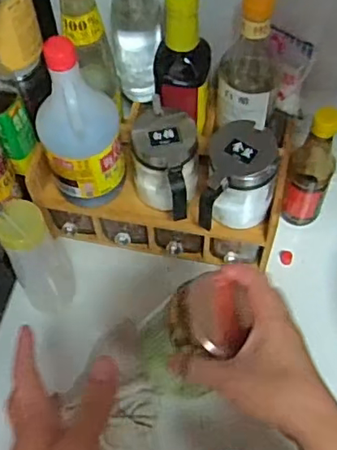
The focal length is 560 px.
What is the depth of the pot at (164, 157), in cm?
63.9
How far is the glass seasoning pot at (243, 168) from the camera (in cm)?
62.6
